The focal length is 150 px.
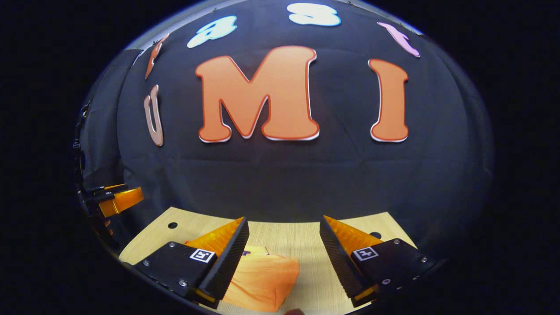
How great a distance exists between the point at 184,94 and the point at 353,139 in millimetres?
545

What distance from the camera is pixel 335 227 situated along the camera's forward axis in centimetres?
11.1

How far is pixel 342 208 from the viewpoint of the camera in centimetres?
45.9

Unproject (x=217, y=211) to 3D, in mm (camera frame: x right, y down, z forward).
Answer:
(-266, 256, 526)

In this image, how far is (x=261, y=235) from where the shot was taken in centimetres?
44.3

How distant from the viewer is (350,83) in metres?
0.300

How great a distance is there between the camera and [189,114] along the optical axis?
373 mm

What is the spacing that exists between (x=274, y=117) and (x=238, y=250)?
1.092 ft

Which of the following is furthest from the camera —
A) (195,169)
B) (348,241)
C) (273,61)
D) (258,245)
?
(195,169)

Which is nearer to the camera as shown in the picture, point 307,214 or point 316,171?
point 316,171

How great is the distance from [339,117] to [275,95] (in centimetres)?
17.5

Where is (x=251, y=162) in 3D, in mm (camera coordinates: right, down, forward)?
(-82, 17, 412)

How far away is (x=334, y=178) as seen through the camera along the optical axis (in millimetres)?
409

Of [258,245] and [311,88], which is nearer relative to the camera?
[311,88]

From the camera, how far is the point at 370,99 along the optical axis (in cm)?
30.8

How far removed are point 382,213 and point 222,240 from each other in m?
0.663

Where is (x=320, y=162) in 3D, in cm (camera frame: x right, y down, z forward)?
(11.4, 1.5, 39.2)

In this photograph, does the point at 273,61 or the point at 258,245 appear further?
the point at 258,245

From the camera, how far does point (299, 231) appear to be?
1.516 feet

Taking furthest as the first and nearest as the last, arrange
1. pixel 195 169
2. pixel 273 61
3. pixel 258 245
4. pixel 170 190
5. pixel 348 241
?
pixel 170 190, pixel 195 169, pixel 258 245, pixel 273 61, pixel 348 241

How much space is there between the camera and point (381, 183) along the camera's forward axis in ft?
1.316

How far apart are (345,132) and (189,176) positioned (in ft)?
1.840

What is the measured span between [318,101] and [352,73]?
0.148 metres
